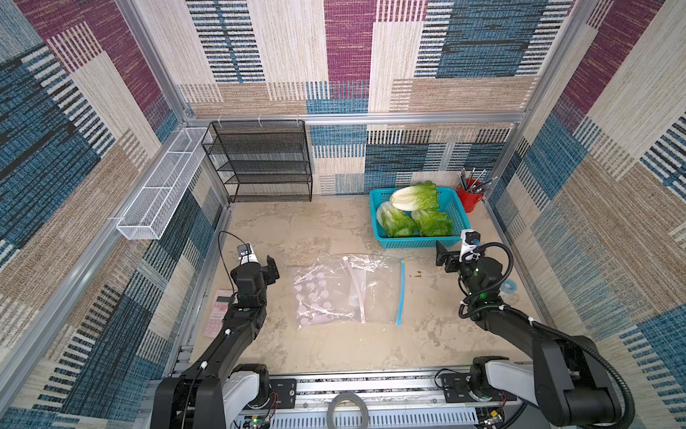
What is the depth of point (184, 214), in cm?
95.6
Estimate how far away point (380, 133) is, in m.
1.03
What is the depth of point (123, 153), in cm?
69.8
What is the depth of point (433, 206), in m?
1.02
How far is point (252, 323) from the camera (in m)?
0.61
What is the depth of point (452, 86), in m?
0.89
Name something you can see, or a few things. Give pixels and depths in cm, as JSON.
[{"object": "clear pink-zip lettuce bag", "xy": [332, 288], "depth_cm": 93.0}, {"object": "clear blue-zip bag", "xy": [378, 282], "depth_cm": 95.5}, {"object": "black wire shelf rack", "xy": [260, 160], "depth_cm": 111.3}, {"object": "red utensil cup", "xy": [468, 196], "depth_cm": 110.0}]
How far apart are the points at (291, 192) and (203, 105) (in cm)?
47.7
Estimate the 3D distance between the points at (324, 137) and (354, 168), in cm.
19.1
